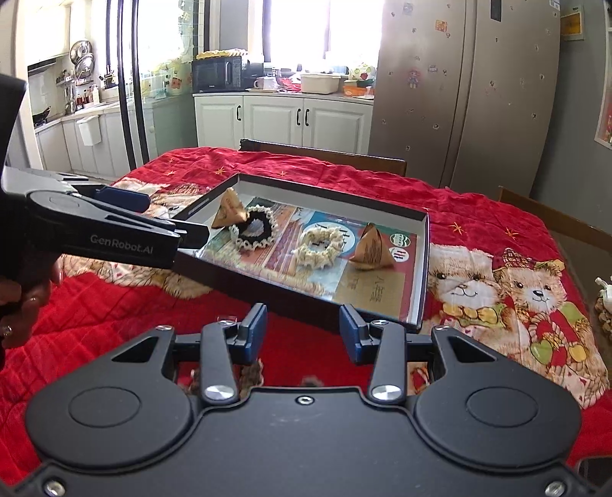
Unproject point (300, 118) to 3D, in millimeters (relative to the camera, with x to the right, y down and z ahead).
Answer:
(-25, -785, 1720)

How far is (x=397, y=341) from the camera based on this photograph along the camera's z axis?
8.0cm

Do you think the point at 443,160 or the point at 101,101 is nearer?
the point at 443,160

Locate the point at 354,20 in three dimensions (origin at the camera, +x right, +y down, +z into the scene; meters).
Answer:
(0.364, -1.602, 1.594)

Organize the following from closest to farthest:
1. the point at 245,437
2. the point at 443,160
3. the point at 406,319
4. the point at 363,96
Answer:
the point at 245,437, the point at 406,319, the point at 443,160, the point at 363,96

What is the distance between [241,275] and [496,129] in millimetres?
1351

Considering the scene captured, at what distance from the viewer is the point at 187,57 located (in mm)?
1804

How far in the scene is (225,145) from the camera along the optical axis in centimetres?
201.0

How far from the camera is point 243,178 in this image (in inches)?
18.52

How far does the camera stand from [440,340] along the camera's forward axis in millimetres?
77

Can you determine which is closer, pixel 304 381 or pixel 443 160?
pixel 304 381

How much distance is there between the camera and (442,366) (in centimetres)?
6.5

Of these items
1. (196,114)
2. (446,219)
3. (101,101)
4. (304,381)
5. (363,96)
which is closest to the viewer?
(304,381)

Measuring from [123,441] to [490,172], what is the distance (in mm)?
1510

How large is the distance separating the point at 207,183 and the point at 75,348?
15.33 inches

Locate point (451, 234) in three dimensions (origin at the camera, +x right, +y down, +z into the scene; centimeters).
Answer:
(23.0, -1.0, 40.5)

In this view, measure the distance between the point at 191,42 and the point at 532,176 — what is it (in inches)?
99.41

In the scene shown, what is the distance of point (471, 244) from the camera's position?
1.258 feet

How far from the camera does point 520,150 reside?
1035mm

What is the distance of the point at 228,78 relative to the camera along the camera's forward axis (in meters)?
1.712

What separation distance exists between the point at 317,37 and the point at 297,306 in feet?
7.213

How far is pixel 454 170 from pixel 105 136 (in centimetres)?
288.8

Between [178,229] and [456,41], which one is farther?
[456,41]
